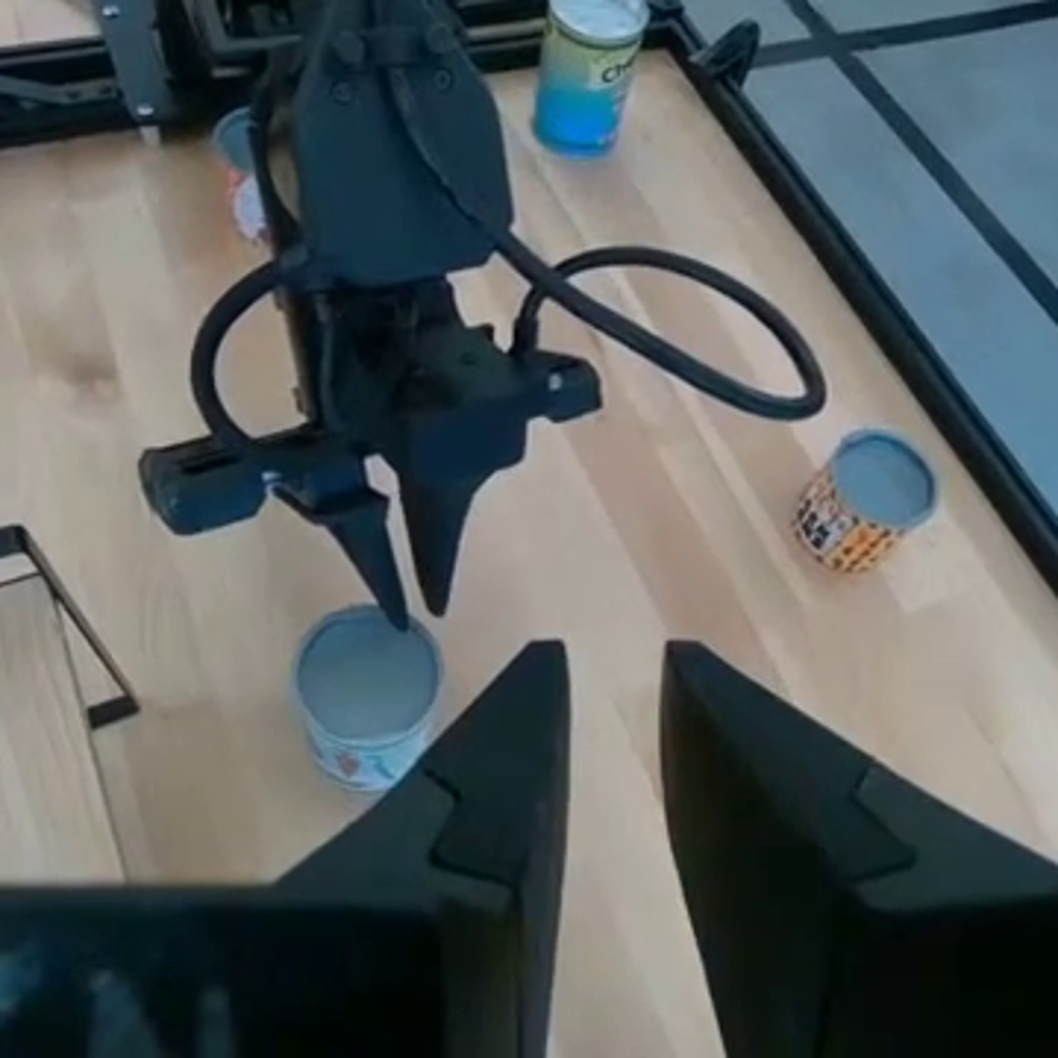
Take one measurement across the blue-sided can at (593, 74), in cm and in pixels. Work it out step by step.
Actual span: about 6.3 cm
Opposite edges: (541, 64), (631, 82)
Span in pixels = sqrt((631 - 541)^2 + (82 - 64)^2) = 92 px
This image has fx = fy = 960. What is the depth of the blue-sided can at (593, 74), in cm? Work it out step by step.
Distance = focal length * actual span / span in pixels = 960 * 6.3 / 92 = 65.7 cm
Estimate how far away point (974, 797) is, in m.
0.512
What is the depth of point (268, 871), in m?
0.440
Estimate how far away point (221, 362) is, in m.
0.572
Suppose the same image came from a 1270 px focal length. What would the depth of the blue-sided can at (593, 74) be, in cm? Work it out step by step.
Distance = focal length * actual span / span in pixels = 1270 * 6.3 / 92 = 87.0 cm
